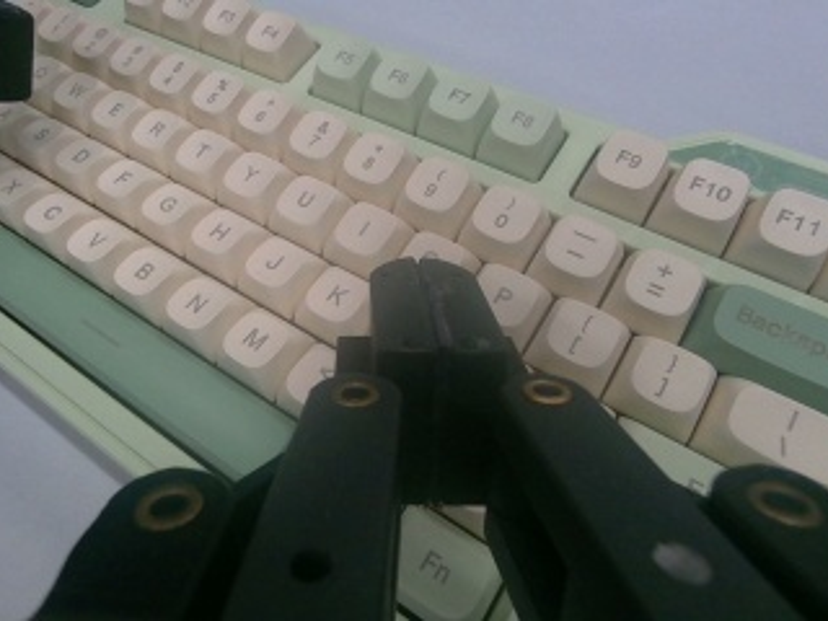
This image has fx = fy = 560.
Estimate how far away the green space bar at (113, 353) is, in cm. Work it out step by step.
Physical size ≈ 1.7 cm
Edges: (95, 380), (136, 320)
Size in the image = √((136 − 95)² + (380 − 320)²) = 73 px
Depth = focal length × physical size / size in the image = 560 × 1.7 / 73 = 13.0 cm
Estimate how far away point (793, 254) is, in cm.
12.0
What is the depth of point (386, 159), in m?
0.146
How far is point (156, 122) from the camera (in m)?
0.167
